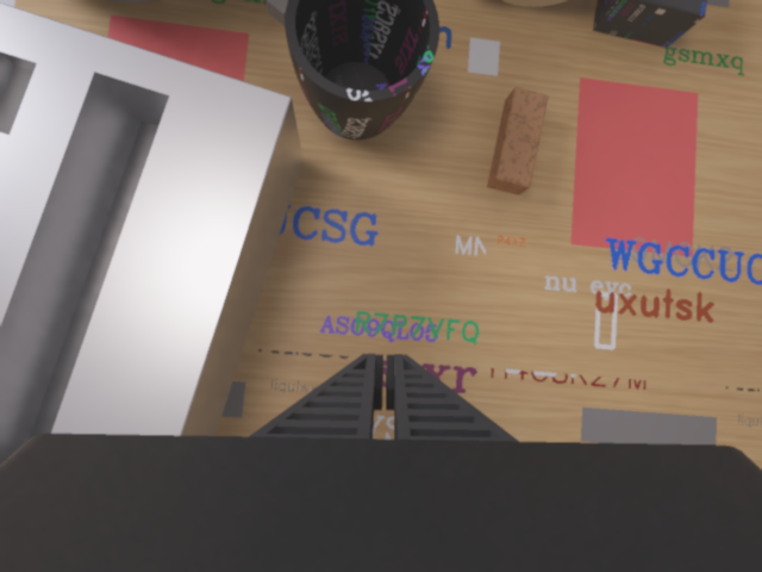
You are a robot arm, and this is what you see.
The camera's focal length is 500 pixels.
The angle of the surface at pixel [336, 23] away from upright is 8 deg.
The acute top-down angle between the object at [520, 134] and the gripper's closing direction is 78 deg.
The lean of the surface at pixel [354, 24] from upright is 9 deg.
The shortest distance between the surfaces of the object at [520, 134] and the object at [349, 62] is 5.6 centimeters.
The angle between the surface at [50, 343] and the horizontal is 90 deg.
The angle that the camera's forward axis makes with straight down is 7 deg.
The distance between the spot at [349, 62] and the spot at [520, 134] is 10.5 centimeters.
